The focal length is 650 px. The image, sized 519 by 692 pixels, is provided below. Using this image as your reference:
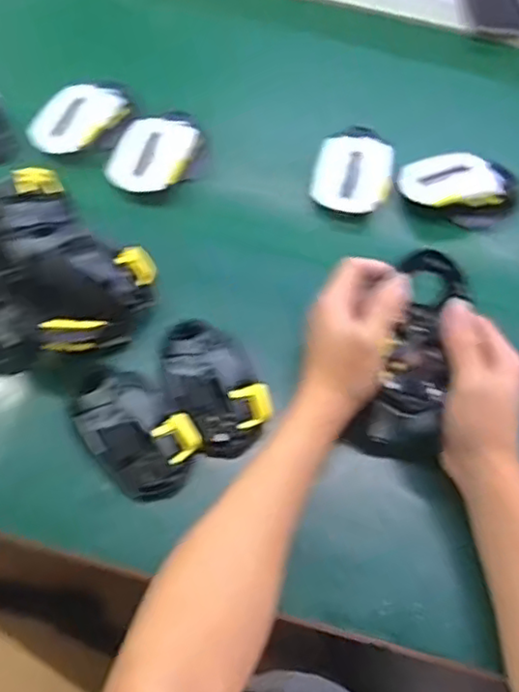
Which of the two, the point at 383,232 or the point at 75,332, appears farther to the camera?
the point at 383,232

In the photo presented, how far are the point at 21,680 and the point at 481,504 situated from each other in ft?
1.323

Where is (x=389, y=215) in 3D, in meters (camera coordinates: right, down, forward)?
(0.122, -0.123, 0.637)

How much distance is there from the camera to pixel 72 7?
102.8cm

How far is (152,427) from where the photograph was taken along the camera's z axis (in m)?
0.471

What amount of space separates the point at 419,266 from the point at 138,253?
0.226m

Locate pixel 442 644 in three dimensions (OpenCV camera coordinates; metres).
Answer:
(0.126, 0.208, 0.448)

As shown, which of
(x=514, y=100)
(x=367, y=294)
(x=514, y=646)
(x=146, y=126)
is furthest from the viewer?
(x=514, y=100)

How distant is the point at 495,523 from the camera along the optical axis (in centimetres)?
45.0

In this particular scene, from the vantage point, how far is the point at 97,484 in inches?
18.13

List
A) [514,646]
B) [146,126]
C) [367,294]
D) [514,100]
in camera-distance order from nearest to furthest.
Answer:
[514,646] < [367,294] < [146,126] < [514,100]

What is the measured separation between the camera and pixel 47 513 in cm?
44.8

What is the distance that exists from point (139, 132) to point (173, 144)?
34 millimetres

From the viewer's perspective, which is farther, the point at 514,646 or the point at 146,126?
the point at 146,126

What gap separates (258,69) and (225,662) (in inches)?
35.42

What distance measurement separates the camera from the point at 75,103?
0.621m

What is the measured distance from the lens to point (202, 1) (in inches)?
39.04

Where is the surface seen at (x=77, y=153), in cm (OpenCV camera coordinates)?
(-17.2, -18.0, 61.2)

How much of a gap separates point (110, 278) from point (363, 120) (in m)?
0.613

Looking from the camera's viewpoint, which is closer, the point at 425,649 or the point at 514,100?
the point at 425,649

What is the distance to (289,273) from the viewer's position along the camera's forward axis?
64.4 cm

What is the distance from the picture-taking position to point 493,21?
2.643 feet

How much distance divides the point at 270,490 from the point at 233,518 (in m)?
0.033
